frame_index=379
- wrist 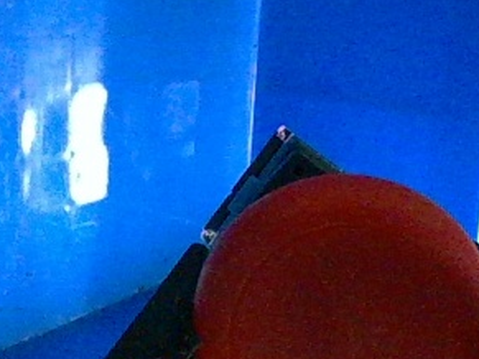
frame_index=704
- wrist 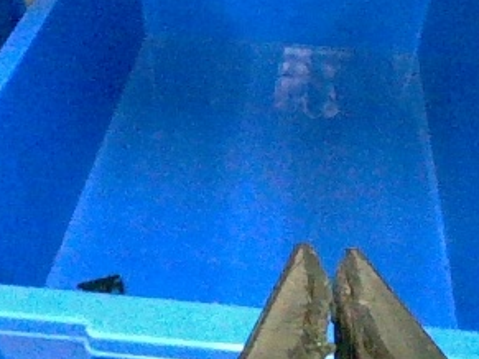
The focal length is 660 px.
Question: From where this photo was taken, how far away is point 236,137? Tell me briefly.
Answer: Point 236,137 sits 24.6 inches from the camera.

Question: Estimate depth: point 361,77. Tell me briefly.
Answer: From the lens, point 361,77 is about 27.5 inches away.

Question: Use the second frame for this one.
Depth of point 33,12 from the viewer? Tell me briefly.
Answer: From the lens, point 33,12 is about 18.6 inches away.

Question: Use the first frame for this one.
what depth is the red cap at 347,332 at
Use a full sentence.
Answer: The distance from the camera to the red cap at 347,332 is 3.1 inches.

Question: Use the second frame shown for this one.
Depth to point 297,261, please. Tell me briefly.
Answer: The scene depth at point 297,261 is 3.6 inches.

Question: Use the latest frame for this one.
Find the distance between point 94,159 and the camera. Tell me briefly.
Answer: Point 94,159 sits 23.4 inches from the camera.

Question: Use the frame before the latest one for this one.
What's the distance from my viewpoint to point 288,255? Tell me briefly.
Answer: The scene depth at point 288,255 is 3.1 inches.

